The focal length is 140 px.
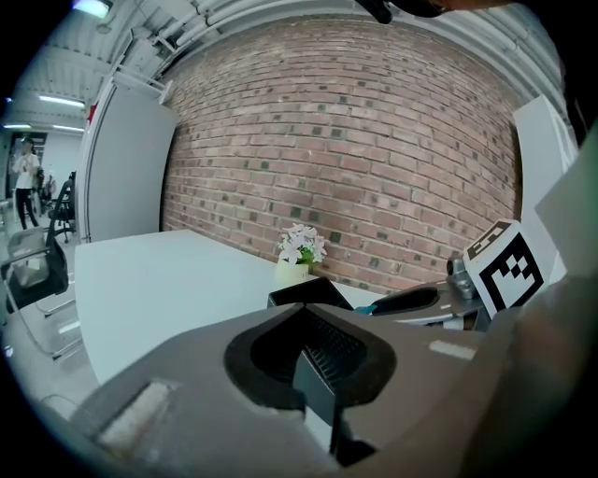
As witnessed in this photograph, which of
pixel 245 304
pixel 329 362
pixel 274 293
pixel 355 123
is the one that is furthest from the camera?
pixel 355 123

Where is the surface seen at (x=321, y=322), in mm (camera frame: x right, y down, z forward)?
(13, 53, 78)

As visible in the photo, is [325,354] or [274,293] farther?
[274,293]

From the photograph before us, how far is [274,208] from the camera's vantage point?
0.570 m

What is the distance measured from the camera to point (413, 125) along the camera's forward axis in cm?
38.2

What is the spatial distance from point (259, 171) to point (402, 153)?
1.904ft

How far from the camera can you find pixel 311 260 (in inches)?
15.83

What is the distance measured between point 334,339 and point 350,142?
0.597m

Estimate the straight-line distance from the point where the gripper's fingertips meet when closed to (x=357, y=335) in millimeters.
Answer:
57

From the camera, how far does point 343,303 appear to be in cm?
22.0

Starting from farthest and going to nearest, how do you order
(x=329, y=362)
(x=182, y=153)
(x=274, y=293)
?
(x=182, y=153)
(x=274, y=293)
(x=329, y=362)

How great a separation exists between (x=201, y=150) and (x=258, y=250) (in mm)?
667

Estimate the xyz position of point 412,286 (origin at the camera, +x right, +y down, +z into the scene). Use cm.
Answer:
(46.2, 20.5, 47.3)

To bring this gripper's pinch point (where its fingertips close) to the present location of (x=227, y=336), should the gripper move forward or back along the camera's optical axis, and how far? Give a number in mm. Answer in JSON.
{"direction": "back", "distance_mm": 56}

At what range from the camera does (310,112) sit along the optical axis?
1.559ft

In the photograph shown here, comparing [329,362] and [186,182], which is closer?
[329,362]

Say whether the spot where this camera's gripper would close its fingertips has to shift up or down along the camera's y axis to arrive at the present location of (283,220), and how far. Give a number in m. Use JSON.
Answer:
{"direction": "up", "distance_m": 0.117}

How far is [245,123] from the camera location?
1.800ft

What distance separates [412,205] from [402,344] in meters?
0.566

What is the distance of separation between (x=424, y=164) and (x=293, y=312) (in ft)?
2.165

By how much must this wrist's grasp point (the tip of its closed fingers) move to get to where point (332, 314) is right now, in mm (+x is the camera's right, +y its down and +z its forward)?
(12, -4, -29)

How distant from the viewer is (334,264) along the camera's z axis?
1.776ft

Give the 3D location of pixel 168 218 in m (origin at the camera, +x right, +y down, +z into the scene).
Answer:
(-0.925, -0.124, 0.777)

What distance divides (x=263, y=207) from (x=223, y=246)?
265 millimetres

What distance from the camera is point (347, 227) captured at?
51.1cm

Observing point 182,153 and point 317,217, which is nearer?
point 317,217

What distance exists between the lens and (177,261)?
1.244 ft
